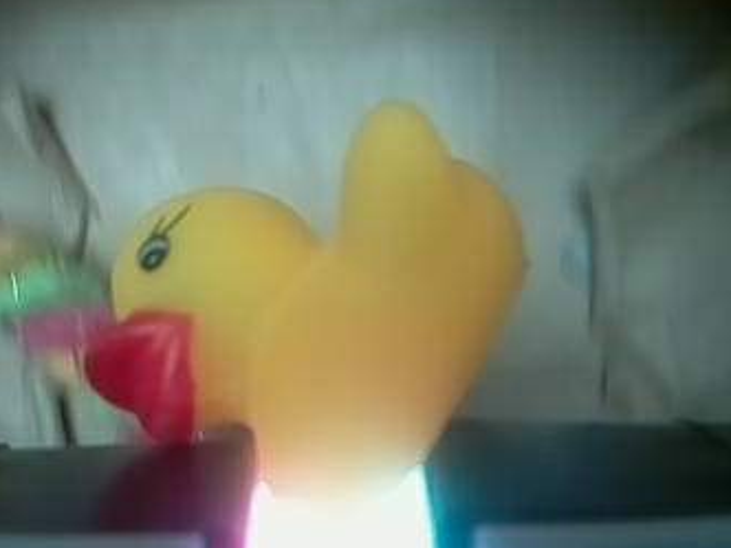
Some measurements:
Prompt: How far is the surface at (x=73, y=177) from me, looking through this camera?
Response: 0.139 m

Prompt: i need the depth for the surface at (x=652, y=322)
Response: 0.139 m

Prompt: From this vantage point, how far off is the surface at (x=655, y=163)?
Response: 0.138 m

Prompt: Let me know the depth of the surface at (x=53, y=210).
Response: 0.138 m

Prompt: Please tell me the depth of the surface at (x=69, y=410) as seen from the camera.
Response: 0.138 m

